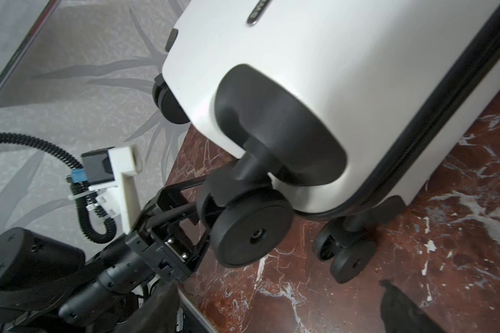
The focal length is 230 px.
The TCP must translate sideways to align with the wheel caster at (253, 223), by 1.2 cm left.
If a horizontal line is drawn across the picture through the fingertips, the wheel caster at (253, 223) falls above it.
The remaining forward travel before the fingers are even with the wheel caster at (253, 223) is 4.8 cm.
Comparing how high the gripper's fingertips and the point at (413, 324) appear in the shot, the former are higher.
